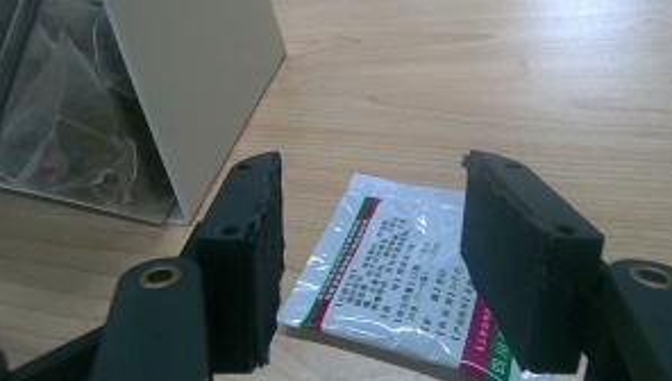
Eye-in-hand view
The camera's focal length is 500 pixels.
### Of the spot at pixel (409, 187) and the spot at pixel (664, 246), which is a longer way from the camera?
spot at pixel (409, 187)

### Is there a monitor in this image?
Nope

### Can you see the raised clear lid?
Nope

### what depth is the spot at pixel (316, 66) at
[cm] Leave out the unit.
27.0

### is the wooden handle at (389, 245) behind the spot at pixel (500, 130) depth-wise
No wooden handle in this image

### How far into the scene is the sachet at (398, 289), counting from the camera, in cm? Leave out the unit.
16.3

